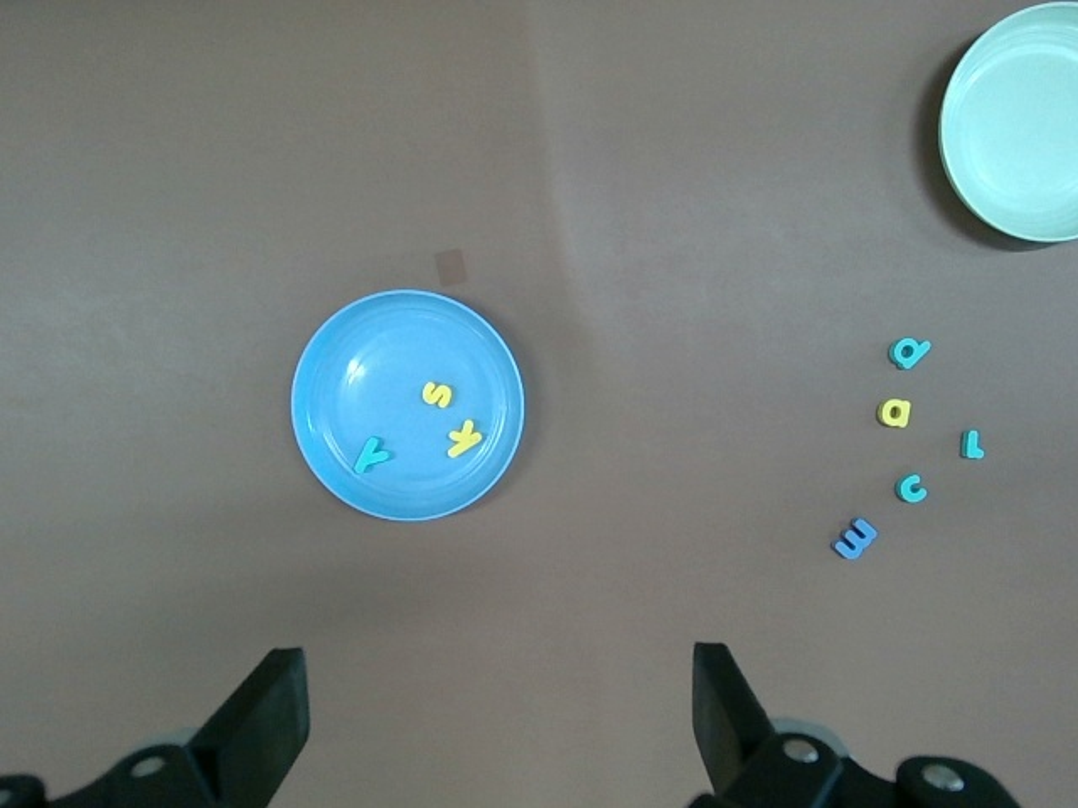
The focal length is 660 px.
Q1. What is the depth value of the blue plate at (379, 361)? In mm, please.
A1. Roughly 569 millimeters.

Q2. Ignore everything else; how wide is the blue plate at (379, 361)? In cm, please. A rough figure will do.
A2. 20 centimeters

